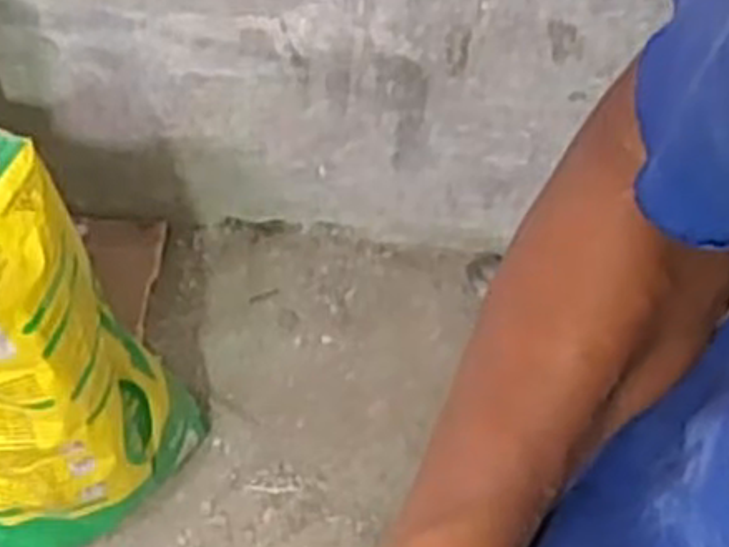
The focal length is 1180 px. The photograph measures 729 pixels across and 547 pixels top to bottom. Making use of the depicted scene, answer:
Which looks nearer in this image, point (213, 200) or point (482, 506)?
point (482, 506)

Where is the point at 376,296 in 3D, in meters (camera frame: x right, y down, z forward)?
(0.017, 0.035, 1.794)

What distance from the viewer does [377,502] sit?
152.3 cm

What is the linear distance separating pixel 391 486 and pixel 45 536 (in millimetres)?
441

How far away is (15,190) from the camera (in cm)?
117.4

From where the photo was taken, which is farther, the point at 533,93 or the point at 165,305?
the point at 165,305

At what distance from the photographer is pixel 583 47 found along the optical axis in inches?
59.50

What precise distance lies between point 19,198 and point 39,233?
1.56 inches

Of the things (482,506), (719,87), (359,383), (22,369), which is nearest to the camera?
(719,87)

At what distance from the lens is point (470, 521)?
1.302 ft

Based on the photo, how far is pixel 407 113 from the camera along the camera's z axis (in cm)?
162.1

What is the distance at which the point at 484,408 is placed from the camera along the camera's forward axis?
0.411 m

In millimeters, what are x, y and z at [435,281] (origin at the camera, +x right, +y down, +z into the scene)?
(109, 13, 1810)

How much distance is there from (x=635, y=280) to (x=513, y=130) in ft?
4.009

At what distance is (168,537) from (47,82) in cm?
64.8

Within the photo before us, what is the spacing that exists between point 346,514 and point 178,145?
58.5 centimetres

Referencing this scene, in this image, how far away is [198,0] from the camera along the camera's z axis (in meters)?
1.515

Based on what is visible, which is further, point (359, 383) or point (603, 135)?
point (359, 383)

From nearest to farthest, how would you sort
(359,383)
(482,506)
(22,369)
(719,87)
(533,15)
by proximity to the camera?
(719,87)
(482,506)
(22,369)
(533,15)
(359,383)

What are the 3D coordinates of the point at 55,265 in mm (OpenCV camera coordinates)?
(-313, -8, 1194)

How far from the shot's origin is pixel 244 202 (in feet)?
5.883

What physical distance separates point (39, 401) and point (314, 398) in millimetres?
507

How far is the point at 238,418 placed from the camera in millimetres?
1606
